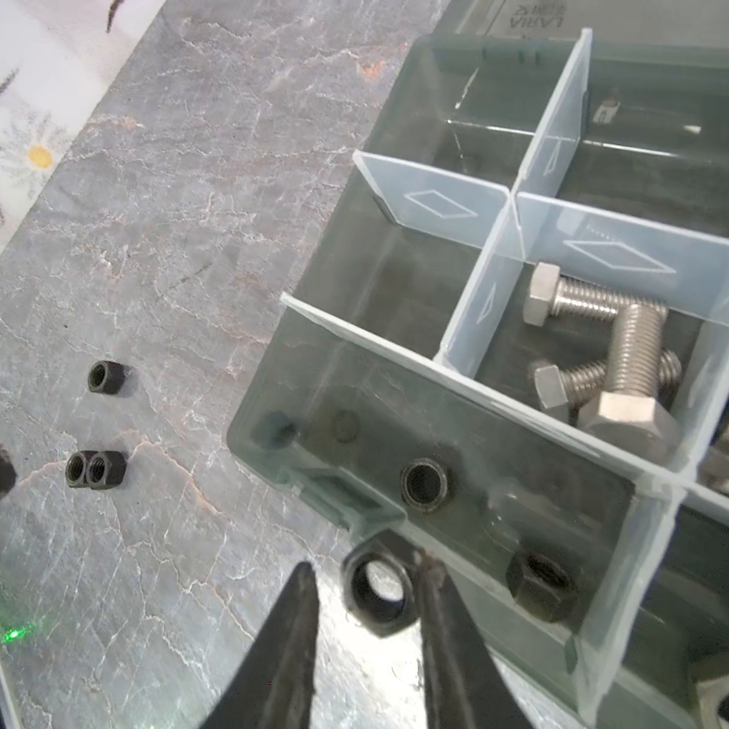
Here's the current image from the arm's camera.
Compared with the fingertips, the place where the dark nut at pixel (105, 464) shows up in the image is higher.
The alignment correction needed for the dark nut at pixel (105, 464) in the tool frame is 16.1 cm left and 8.8 cm down.
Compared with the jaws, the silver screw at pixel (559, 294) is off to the right.
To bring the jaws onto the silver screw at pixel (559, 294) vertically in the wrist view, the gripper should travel 3.3 cm up.
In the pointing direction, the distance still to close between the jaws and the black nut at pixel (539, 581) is 2.9 cm.
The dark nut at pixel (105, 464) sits 23.1 cm from the gripper's fingertips.
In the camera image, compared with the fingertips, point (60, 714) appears lower.
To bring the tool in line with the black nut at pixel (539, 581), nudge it right.
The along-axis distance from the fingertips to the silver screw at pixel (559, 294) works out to 9.2 cm.
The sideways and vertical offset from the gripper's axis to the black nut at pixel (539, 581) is 6.0 cm right and 4.1 cm down.
